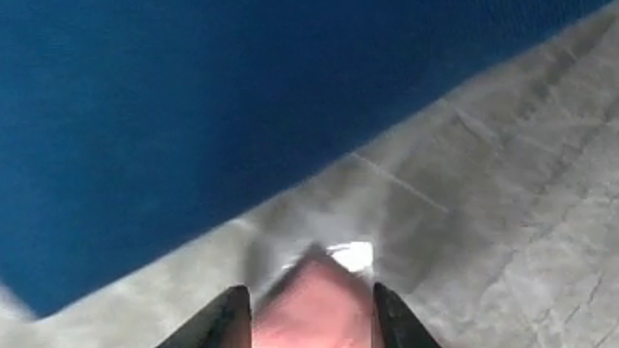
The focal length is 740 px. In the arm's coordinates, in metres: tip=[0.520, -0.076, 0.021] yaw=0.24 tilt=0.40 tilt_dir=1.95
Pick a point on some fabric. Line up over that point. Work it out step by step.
Fabric: pixel (101, 4)
Spot straight below the gripper: (310, 291)
Offset right in the picture ≈ -0.022 m
Offset up in the picture ≈ 0.066 m
Picture right, in the arm's axes = (cos(yaw), sin(yaw)) = (cos(0.24), sin(0.24)) = (0.971, 0.238)
Picture up, in the arm's axes = (-sin(yaw), cos(yaw)) = (-0.238, 0.971)
Move = offset right · picture right + offset up · picture up = -0.022 · (0.971, 0.238) + 0.066 · (-0.238, 0.971) = (-0.037, 0.059) m
Target = tip + move = (0.520, -0.076) + (-0.037, 0.059) = (0.483, -0.017) m
Distance to move = √((-0.037)² + 0.059²) = 0.070 m
Lined up already (within 0.02 m)? 0.070 ≥ 0.02, so no
